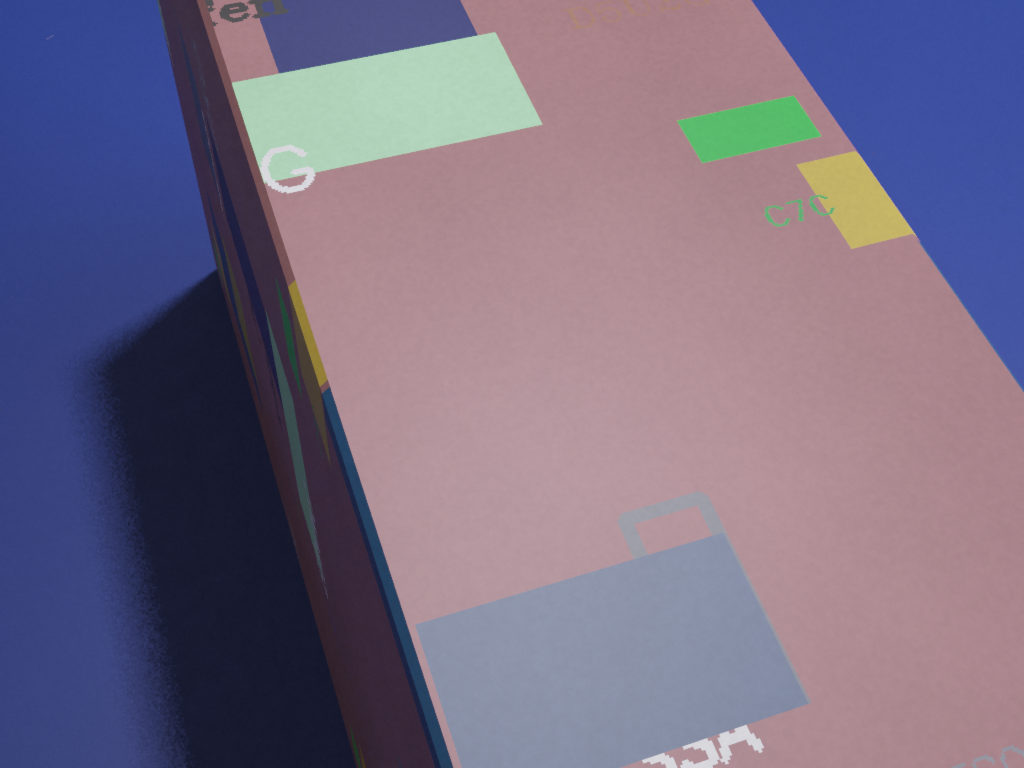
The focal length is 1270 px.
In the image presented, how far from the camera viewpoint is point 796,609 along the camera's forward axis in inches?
4.07

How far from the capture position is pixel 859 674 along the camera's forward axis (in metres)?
0.10

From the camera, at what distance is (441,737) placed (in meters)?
0.10

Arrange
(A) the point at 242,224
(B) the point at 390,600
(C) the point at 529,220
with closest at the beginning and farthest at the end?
1. (B) the point at 390,600
2. (C) the point at 529,220
3. (A) the point at 242,224

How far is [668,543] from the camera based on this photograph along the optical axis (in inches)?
4.19

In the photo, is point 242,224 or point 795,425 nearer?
point 795,425

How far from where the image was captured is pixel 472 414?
0.371 ft

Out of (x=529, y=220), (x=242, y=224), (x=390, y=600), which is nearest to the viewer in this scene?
(x=390, y=600)

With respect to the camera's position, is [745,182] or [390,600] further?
[745,182]

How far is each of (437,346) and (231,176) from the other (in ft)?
0.20

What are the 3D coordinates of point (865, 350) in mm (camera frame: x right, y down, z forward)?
(33, -3, 119)

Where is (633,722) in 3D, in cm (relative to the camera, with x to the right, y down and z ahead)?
(0.9, 2.6, 9.7)

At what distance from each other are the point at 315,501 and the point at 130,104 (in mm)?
247

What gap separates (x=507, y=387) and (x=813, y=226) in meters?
0.04

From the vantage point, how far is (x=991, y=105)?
0.39m

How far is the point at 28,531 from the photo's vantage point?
29.3 centimetres

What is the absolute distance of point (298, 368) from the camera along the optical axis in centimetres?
13.6

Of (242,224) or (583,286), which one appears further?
(242,224)

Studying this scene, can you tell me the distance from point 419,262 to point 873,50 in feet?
1.06

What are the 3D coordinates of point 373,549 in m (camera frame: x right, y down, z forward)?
(-0.012, 0.014, 0.106)

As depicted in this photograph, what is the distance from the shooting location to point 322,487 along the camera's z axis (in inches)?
5.76

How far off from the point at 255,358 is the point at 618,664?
6.05 inches

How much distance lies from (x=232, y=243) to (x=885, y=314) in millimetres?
124
